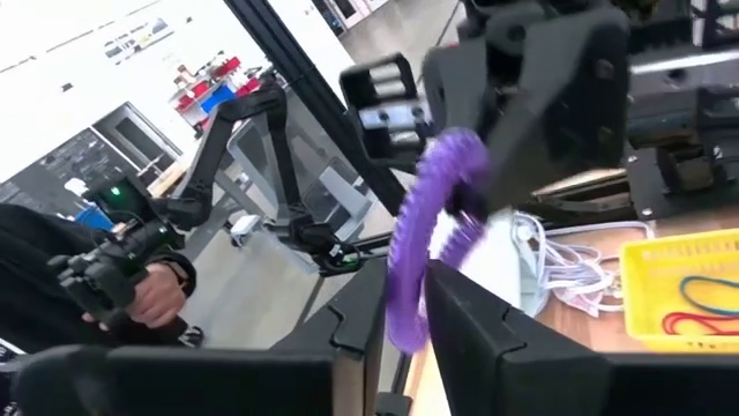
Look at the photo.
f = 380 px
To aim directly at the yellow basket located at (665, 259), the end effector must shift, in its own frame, down.
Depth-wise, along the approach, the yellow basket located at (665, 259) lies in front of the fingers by 24.8 cm.
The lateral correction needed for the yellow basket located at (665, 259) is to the right.
